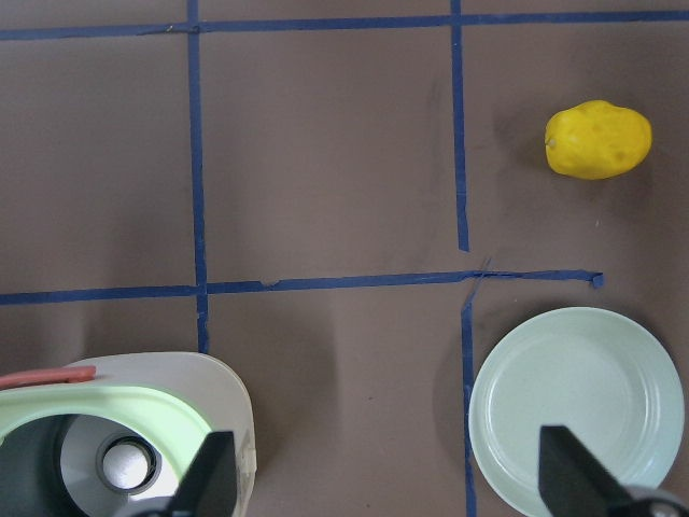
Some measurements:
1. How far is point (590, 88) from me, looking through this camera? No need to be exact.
~47 cm
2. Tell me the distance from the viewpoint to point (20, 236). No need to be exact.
~45 cm
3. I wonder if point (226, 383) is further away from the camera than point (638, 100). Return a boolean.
false
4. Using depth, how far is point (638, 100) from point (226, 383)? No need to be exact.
~45 cm
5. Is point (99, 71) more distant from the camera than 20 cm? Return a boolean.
true
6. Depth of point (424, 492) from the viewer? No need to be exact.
~47 cm
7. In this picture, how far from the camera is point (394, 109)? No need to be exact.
~46 cm
